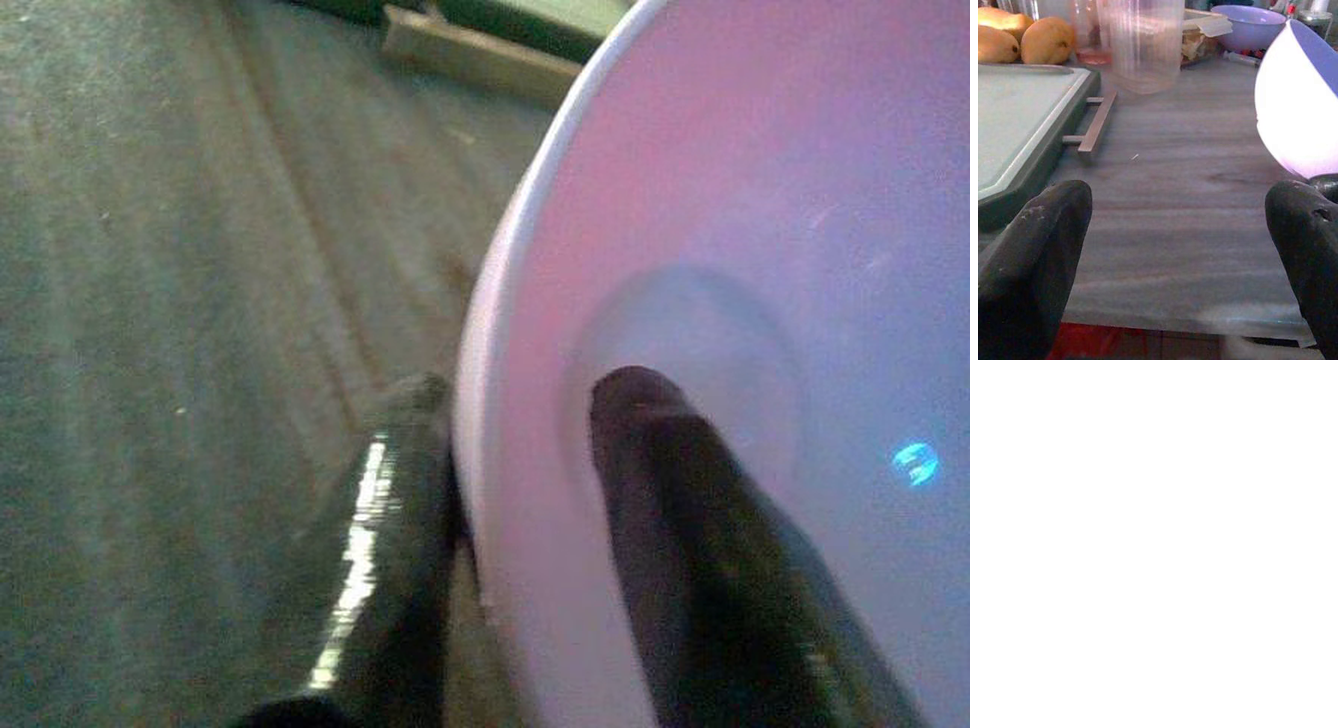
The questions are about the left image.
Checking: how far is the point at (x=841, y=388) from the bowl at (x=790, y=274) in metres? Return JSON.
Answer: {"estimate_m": 0.030}
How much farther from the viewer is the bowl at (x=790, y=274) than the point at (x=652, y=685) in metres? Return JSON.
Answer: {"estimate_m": 0.065}
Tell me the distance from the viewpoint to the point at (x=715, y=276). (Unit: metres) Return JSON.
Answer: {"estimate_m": 0.130}
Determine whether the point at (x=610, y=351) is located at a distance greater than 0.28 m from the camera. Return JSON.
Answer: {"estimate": false}
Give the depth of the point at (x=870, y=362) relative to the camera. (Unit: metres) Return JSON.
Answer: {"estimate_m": 0.141}
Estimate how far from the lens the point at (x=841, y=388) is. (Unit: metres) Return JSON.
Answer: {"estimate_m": 0.141}
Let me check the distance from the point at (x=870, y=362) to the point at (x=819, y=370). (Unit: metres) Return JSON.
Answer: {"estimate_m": 0.012}
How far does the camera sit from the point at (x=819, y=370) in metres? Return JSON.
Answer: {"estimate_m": 0.140}
